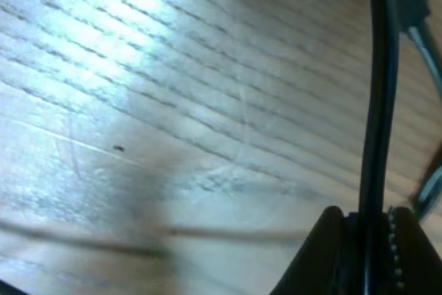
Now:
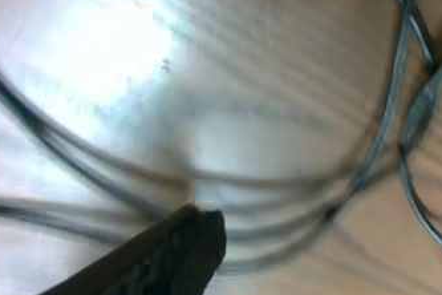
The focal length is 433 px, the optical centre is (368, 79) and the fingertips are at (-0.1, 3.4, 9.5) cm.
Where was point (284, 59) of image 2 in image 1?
[268, 131]
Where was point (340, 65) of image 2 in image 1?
[340, 135]
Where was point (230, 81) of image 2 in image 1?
[201, 158]
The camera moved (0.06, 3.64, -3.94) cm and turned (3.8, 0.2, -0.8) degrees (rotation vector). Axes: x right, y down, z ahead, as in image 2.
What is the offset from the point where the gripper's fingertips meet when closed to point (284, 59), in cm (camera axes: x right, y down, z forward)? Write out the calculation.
Same point in image 1: (268, 131)
Lens distortion: small
Corrected for the turn = (268, 131) rotated by (-3.8, -0.2, 0.8) degrees = (264, 159)
Disparity in y = 159 - 59 = 100 px
Pixels from centre = 159 - 79 = 80 px
Depth = (focal length * move down - pixels from centre * move ahead) / disparity = (433 * 3.64 - 80 * (-3.94)) / 100 = (1576.12 - (-315.2)) / 100 = 1891.32 / 100 = 18.9 cm
Right of the camera = (x - centre x) * depth / focal length = (284 - 368) * 18.9 / 433 = -3.7 cm
Down from the camera = (y - centre y) * depth / focal length = (59 - 79) * 18.9 / 433 = -0.9 cm
From the fingertips = (right, down, depth) - fingertips = (-3.7, -0.9, 18.9) - (-0.1, 3.4, 9.5) = (-3.6, -4.3, 9.4) cm
Would closing now pinch that exact spot? no
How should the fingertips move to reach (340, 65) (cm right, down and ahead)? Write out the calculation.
Same point in image 1: (340, 135)
Lens distortion: small
Corrected for the turn = (340, 135) rotated by (-3.8, -0.2, 0.8) degrees = (337, 164)
Disparity in y = 164 - 65 = 99 px
Pixels from centre = 164 - 79 = 85 px
Depth = (focal length * move down - pixels from centre * move ahead) / disparity = (433 * 3.64 - 85 * (-3.94)) / 99 = (1576.12 - (-334.9)) / 99 = 1911.02 / 99 = 19.3 cm
Right of the camera = (x - centre x) * depth / focal length = (340 - 368) * 19.3 / 433 = -1.2 cm
Down from the camera = (y - centre y) * depth / focal length = (65 - 79) * 19.3 / 433 = -0.6 cm
From the fingertips = (right, down, depth) - fingertips = (-1.2, -0.6, 19.3) - (-0.1, 3.4, 9.5) = (-1.1, -4.0, 9.8) cm
Would closing now pinch that exact spot? no
